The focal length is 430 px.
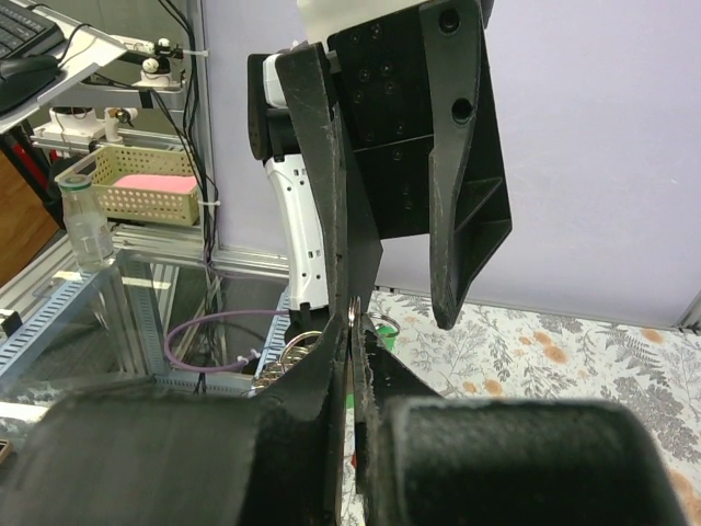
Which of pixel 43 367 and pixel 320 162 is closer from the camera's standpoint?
pixel 320 162

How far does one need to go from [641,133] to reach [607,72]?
0.408 ft

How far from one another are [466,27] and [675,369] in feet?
2.771

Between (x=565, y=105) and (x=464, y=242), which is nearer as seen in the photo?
(x=464, y=242)

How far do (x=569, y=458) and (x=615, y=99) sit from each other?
0.808 metres

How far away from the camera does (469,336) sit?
76.0cm

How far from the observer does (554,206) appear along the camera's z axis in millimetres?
785

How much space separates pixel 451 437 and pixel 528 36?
2.444 ft

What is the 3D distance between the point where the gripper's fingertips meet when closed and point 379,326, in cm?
59.4

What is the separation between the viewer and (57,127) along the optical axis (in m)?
1.172

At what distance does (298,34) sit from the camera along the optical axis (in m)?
0.650

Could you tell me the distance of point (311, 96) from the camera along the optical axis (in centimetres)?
17.9

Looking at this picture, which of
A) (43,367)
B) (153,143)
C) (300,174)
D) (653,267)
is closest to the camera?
(300,174)

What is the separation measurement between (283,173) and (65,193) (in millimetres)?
423

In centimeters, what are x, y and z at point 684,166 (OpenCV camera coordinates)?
(56.6, -17.5, 72.7)

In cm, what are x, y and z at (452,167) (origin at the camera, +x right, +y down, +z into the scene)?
(3.6, -3.7, 15.7)

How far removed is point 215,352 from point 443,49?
1.997ft

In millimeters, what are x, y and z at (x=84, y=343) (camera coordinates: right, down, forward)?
(-427, 120, 674)

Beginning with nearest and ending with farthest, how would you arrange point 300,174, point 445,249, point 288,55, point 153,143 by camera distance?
point 445,249 → point 288,55 → point 300,174 → point 153,143

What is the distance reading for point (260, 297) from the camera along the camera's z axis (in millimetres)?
816

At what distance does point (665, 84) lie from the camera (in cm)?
65.8

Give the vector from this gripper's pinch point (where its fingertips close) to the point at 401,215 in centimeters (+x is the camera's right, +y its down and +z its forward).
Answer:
(2.4, -4.5, 6.6)

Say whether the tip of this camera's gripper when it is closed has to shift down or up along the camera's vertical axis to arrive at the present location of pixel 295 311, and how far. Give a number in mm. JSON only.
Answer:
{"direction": "down", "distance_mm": 37}

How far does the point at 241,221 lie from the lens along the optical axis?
2.788 ft

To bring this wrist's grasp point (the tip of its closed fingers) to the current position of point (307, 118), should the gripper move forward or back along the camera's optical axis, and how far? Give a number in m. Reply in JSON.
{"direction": "forward", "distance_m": 0.032}

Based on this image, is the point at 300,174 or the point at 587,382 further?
the point at 587,382

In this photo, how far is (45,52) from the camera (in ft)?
1.767
